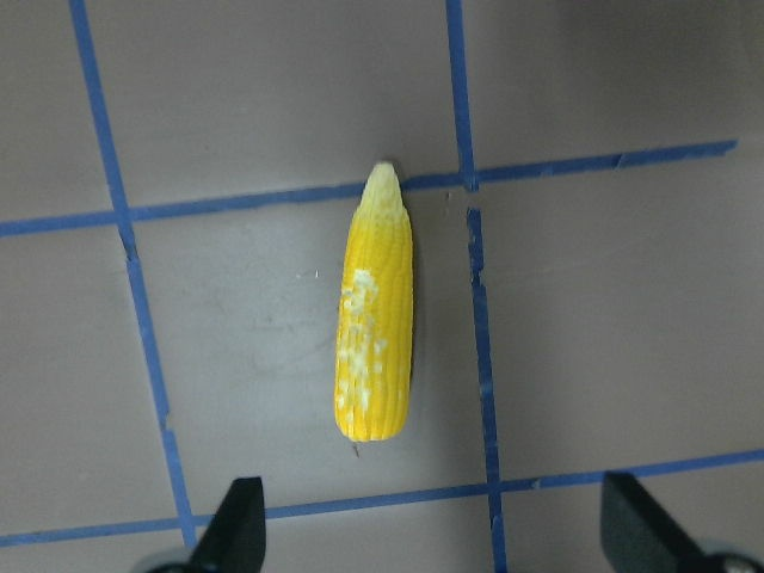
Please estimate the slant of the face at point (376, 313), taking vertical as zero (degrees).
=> 79
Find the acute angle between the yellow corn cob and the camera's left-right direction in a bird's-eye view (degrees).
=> 89
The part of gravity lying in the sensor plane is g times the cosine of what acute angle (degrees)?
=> 77
